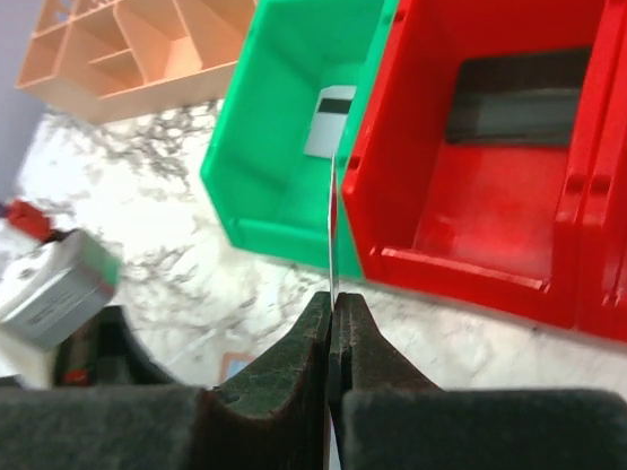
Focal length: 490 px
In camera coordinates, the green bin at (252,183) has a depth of 35.9 centimetres.
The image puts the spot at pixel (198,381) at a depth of 39.7 centimetres.
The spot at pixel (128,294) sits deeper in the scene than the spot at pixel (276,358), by 39.2 centimetres.
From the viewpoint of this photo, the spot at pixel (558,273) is 20.4 centimetres away.
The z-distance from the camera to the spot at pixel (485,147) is 30.1 centimetres.
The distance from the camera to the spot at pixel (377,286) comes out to 32.2 centimetres.
